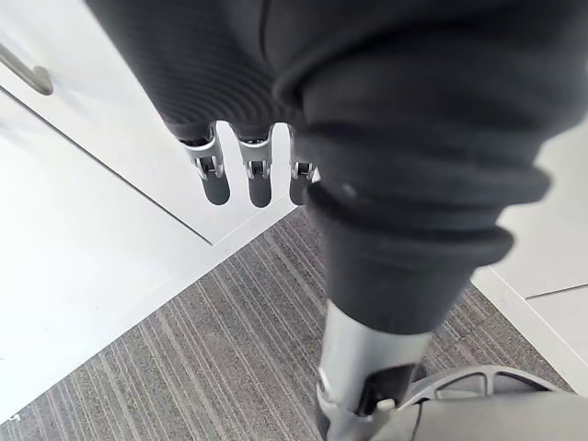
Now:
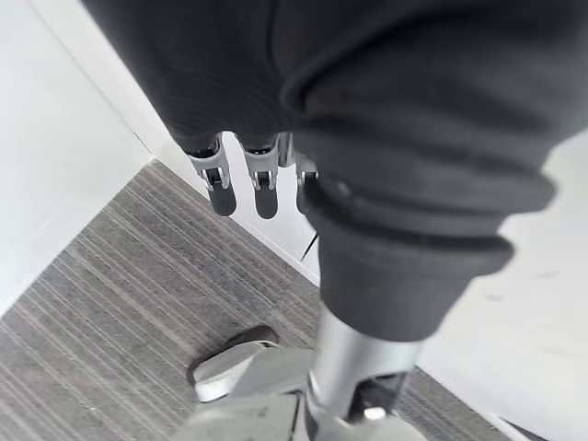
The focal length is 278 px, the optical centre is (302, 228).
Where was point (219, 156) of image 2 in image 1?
moved
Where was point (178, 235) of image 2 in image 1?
hidden
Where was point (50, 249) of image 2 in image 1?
[255, 229]
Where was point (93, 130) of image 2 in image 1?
hidden
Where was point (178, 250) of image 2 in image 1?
hidden
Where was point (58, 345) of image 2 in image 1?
[242, 316]
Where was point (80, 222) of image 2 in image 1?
[283, 211]
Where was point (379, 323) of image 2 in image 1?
on the gripper
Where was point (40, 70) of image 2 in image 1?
hidden
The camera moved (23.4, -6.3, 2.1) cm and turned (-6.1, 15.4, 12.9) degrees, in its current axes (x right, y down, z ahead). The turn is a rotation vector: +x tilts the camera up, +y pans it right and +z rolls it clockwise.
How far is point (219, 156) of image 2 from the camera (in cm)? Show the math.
Match in image 1: it moved, so can't triangulate
Depth by eye ~ 15.7 cm
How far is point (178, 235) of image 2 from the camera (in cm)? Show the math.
Match in image 1: hidden, so can't triangulate
Depth by eye ~ 60.0 cm
